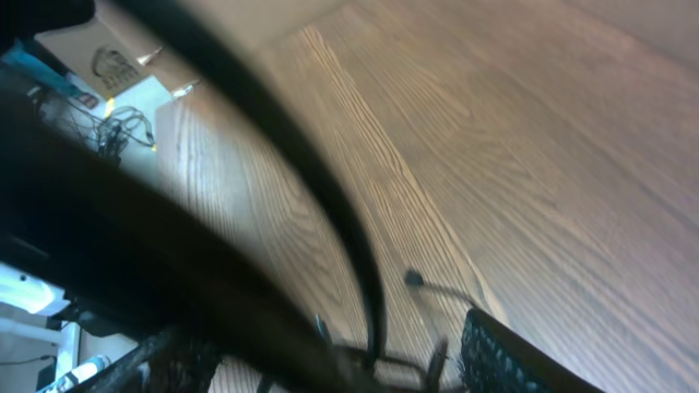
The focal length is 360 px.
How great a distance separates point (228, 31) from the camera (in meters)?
0.808

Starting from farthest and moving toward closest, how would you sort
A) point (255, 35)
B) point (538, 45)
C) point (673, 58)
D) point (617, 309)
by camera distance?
point (255, 35)
point (538, 45)
point (673, 58)
point (617, 309)

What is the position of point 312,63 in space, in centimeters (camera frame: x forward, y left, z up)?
(74.0, 7.0, 27.3)

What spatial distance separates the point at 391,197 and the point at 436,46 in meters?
0.326

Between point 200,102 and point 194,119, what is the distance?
0.057 m

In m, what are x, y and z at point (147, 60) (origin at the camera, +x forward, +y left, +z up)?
(0.800, 0.451, 0.305)

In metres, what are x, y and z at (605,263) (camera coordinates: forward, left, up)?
(0.367, -0.270, -0.072)

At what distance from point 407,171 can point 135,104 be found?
3.162 meters

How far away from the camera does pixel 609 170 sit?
0.417 m

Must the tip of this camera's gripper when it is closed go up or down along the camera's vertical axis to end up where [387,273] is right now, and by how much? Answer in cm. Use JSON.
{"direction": "down", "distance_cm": 6.2}

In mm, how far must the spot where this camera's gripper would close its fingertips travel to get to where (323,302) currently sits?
363

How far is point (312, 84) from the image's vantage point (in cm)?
69.9

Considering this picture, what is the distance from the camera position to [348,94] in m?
0.649

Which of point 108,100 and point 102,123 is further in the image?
point 108,100

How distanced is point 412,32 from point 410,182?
1.168ft

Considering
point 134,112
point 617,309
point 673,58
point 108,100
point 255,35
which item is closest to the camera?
point 617,309

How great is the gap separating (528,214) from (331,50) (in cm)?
52.1

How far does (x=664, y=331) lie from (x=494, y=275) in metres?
0.150

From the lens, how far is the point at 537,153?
46.0 centimetres

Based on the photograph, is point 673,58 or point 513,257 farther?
point 673,58

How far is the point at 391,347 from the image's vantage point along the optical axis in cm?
39.0

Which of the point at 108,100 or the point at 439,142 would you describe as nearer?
the point at 439,142

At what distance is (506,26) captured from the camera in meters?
0.611

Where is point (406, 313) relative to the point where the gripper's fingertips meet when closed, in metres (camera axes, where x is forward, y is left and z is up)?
(0.309, -0.069, -0.101)

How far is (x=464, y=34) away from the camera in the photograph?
25.04 inches

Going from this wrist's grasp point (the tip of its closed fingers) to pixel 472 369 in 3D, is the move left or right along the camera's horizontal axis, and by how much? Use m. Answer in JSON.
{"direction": "right", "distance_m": 0.032}

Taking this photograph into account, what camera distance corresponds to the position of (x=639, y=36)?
0.503m
